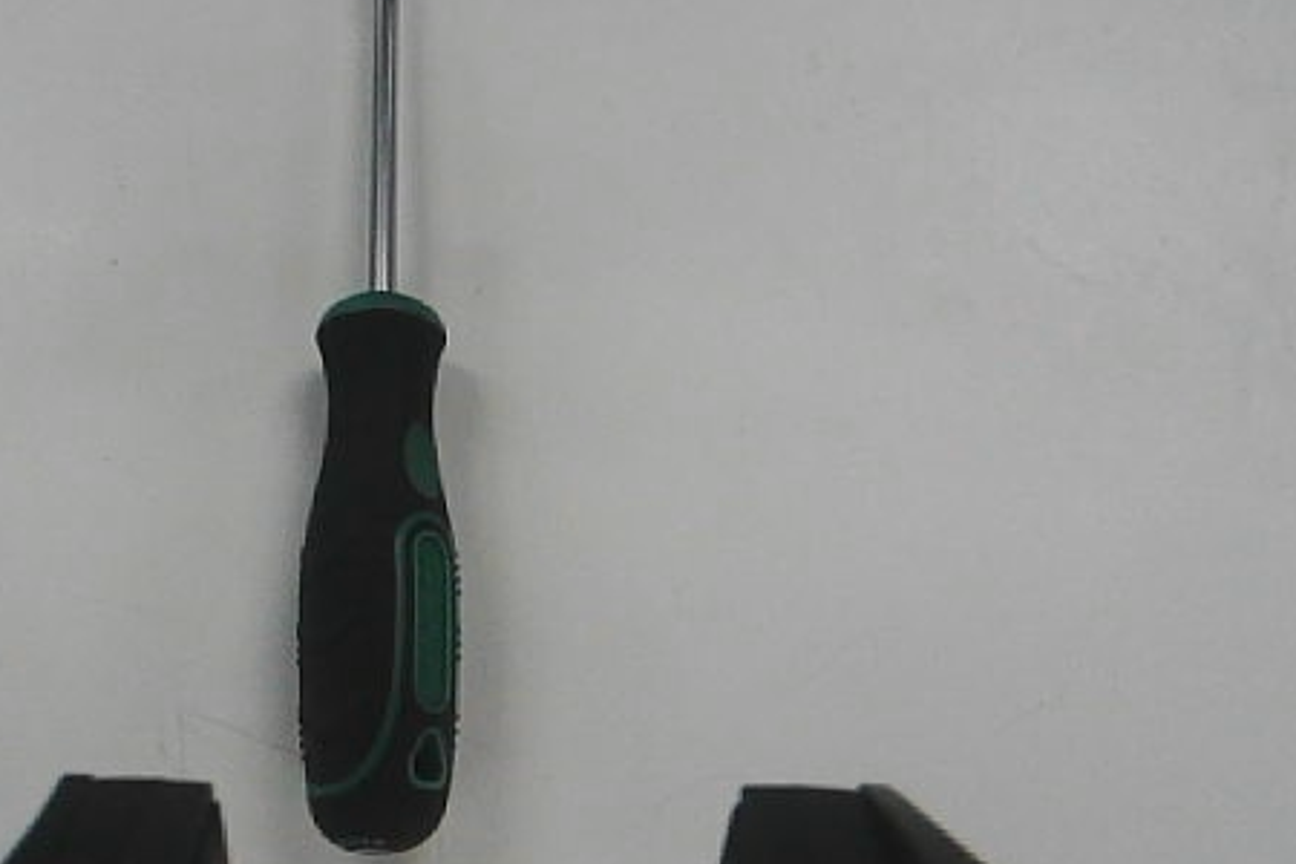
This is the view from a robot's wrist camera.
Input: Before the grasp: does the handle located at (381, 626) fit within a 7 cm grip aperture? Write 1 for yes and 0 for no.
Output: 1
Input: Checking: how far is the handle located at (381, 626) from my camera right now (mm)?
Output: ~260 mm
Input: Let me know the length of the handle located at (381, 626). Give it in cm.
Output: ~10.9 cm
